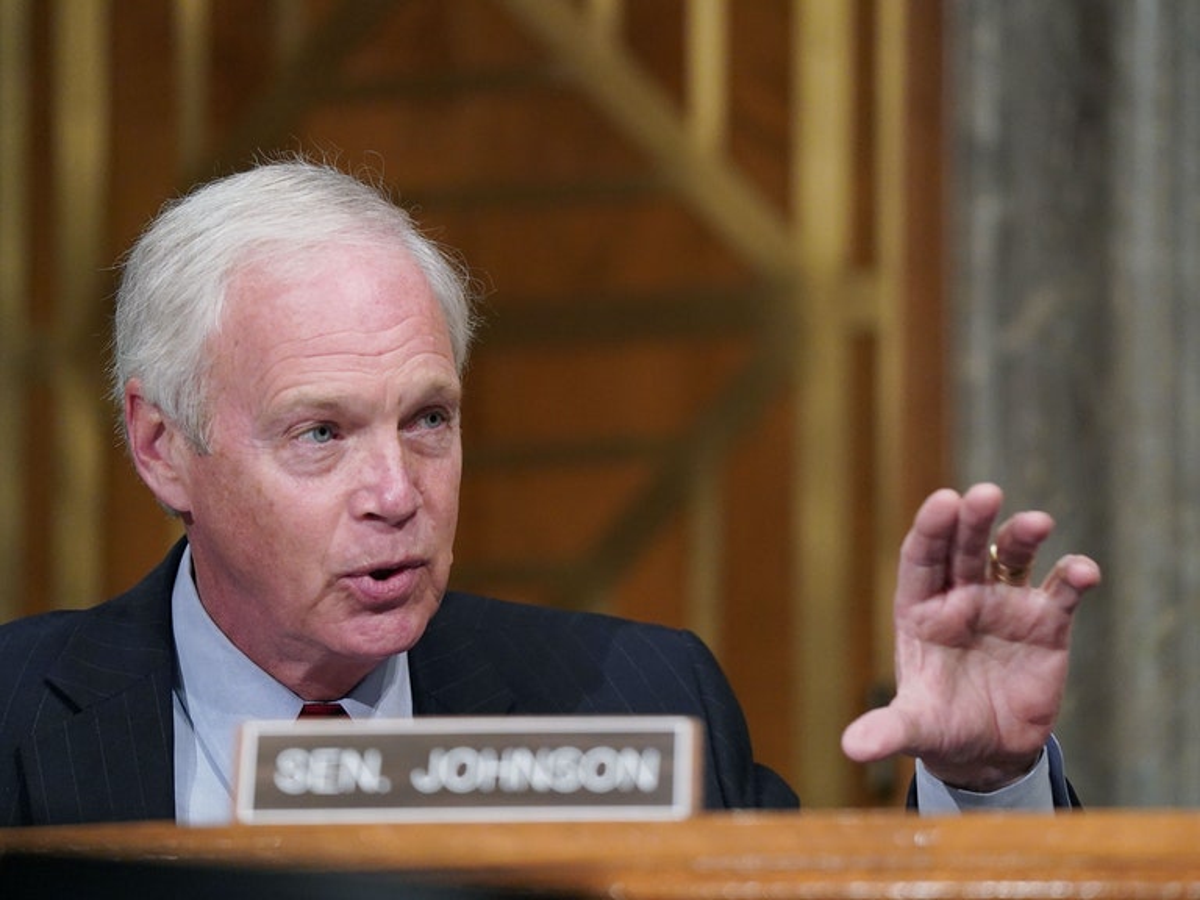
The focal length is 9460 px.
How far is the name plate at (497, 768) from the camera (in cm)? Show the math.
Edge pixels: (236, 771), (702, 765)
True size ~ 20.2 cm
Apparent size = sqrt((702 - 236)**2 + (771 - 765)**2) = 466 px
Depth = focal length * true size / apparent size = 9460 * 20.2 / 466 = 410.1 cm
